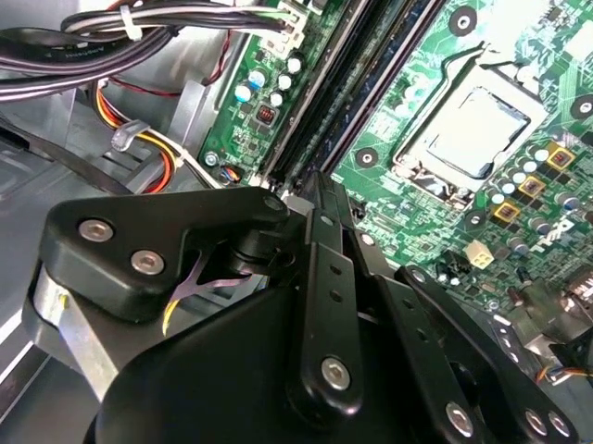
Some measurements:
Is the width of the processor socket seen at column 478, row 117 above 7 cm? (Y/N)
N.
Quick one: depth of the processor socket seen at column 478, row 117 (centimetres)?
From where the picture was taken, the processor socket seen at column 478, row 117 is about 17.8 cm away.
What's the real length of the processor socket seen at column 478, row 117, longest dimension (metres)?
The longest visible dimension of the processor socket seen at column 478, row 117 is 0.073 m.
